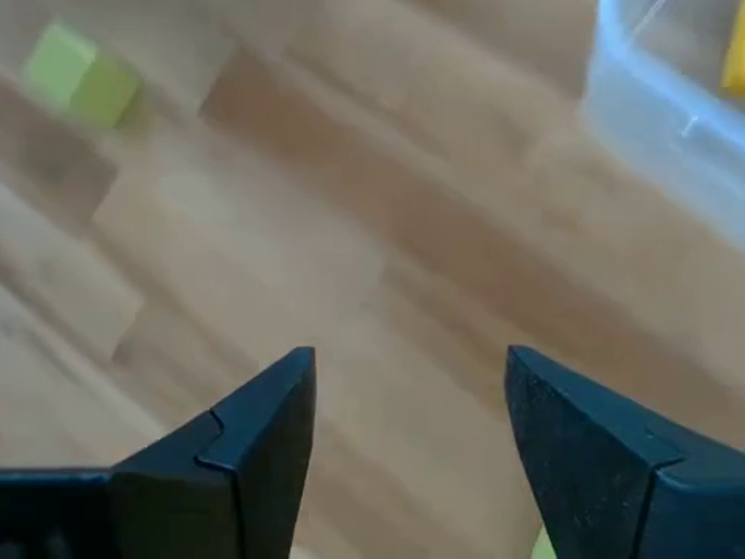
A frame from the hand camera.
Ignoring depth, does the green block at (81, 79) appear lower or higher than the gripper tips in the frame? higher
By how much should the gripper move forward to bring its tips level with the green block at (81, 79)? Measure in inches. 5.6 in
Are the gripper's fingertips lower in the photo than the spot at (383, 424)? no
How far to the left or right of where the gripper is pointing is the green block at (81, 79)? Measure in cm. 13.9 cm to the left
